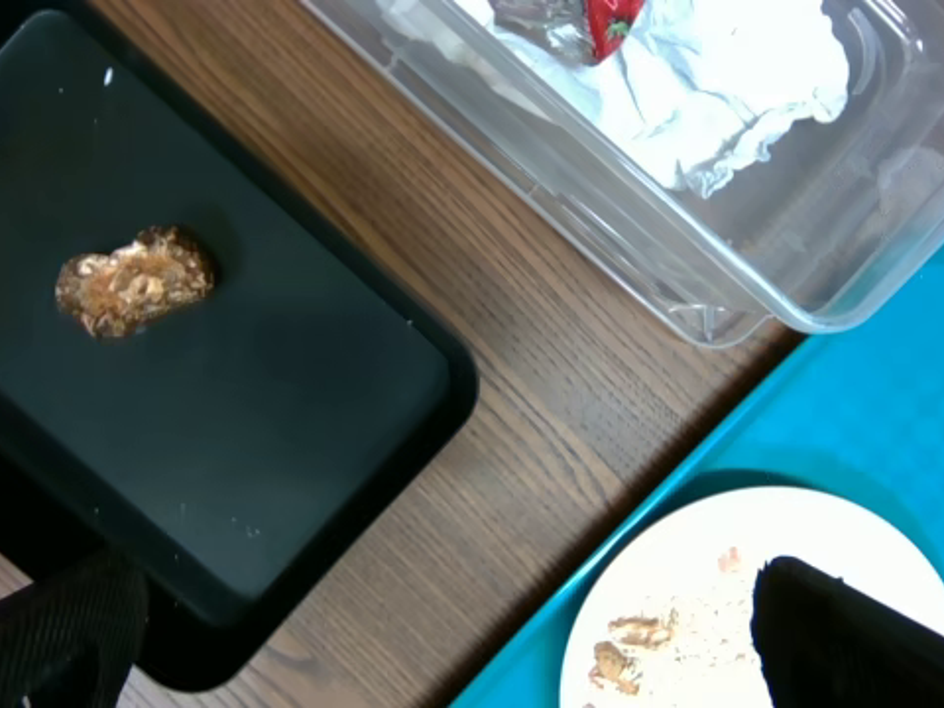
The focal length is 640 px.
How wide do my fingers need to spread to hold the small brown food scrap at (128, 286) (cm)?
3.1 cm
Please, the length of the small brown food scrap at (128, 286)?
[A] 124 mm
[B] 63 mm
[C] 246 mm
[B]
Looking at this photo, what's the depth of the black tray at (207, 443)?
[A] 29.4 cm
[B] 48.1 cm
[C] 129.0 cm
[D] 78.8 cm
[A]
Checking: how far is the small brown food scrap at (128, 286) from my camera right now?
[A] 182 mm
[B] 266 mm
[B]
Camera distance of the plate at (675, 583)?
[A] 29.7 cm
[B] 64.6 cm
[A]
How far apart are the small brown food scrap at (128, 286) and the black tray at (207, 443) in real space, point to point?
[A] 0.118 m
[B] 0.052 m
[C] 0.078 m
[C]
